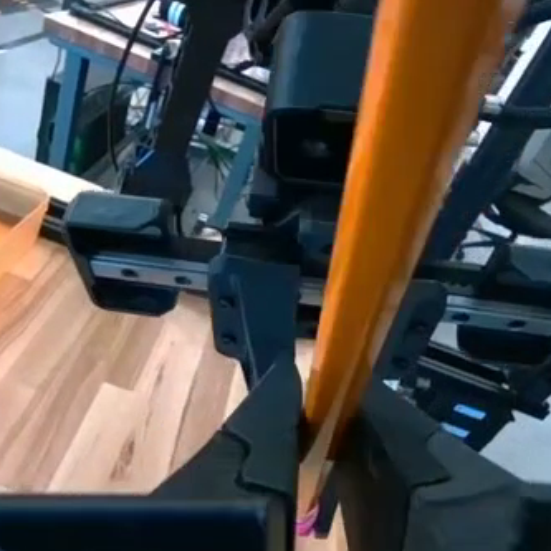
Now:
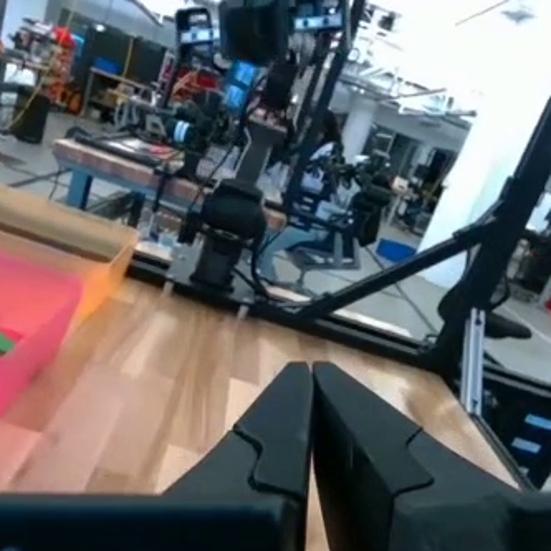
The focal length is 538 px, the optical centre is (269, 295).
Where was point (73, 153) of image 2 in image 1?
[65, 30]
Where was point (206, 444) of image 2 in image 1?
[36, 479]
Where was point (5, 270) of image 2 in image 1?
out of view
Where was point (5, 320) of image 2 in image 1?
out of view
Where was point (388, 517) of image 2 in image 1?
on the gripper
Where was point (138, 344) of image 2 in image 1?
[12, 343]
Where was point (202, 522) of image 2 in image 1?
on the gripper
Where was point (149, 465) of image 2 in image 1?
out of view
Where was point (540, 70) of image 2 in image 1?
out of view
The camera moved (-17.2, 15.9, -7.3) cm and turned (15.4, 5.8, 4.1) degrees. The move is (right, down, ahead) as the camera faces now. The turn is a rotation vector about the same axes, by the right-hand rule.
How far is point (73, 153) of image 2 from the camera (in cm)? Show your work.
Same point in image 1: (65, 30)
Lens distortion: small
Without the rotation = (65, 30) rotated by (-15.4, -5.8, -4.1) degrees = (8, 201)
Parallax in x = 8 − 73 = -65 px
Pixels from centre = 8 − 269 = -261 px
Depth = (focal length × move right − pixels from centre × move ahead) ÷ parallax = (538 × (-17.2) − (-261) × (-7.3)) ÷ (-65) = (-9253.6 − 1905.3) ÷ (-65) = -11158.9 ÷ (-65) = 171.7 cm
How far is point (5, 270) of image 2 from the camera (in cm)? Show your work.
Same point in image 1: out of view, so can't triangulate
Depth by eye ≈ 49.0 cm
